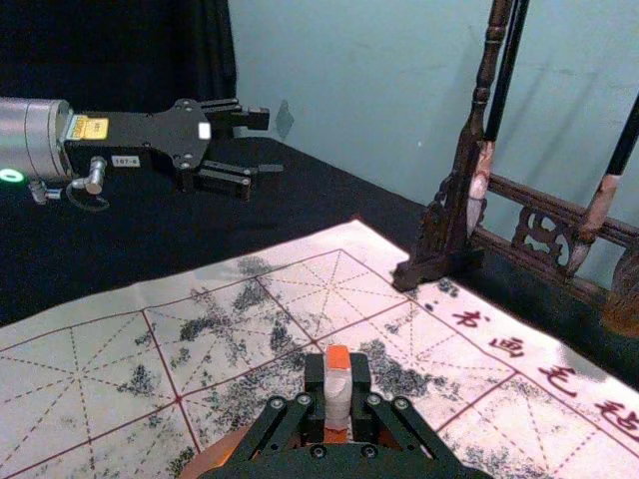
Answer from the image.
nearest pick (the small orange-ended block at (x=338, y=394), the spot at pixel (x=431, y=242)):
The small orange-ended block at (x=338, y=394)
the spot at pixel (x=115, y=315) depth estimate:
30.6 centimeters
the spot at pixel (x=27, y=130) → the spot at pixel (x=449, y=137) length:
39.7 centimeters
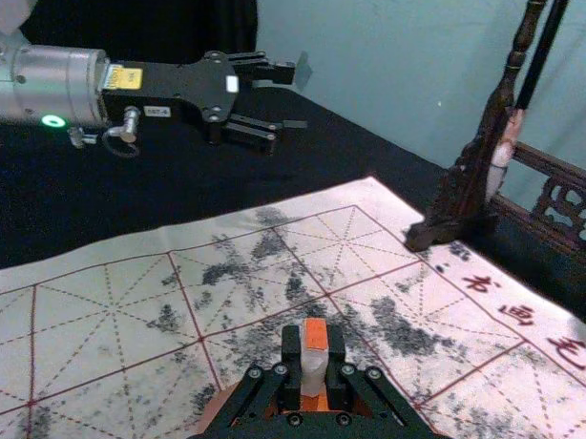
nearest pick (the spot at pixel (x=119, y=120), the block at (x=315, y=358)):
The block at (x=315, y=358)
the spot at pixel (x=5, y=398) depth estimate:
21.4 centimeters
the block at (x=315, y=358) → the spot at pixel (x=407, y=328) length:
14.4 centimeters
